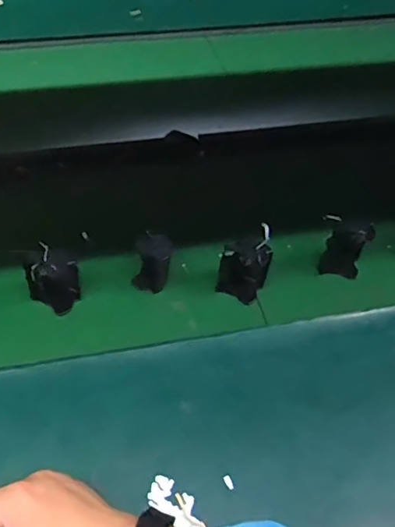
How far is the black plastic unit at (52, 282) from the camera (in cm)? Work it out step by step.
Edge pixels: (58, 249), (58, 316)
Actual size ≈ 7.2 cm
Size in pixels = 316 − 249 = 67 px
Focal length ≈ 510 px
Distance = focal length × actual size ÷ size in pixels = 510 × 7.2 ÷ 67 = 54.8 cm
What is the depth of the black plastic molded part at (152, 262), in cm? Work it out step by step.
Edge pixels: (157, 233), (145, 290)
Actual size ≈ 6.5 cm
Size in pixels = √((157 − 145)² + (290 − 233)²) = 58 px
Distance = focal length × actual size ÷ size in pixels = 510 × 6.5 ÷ 58 = 57.2 cm
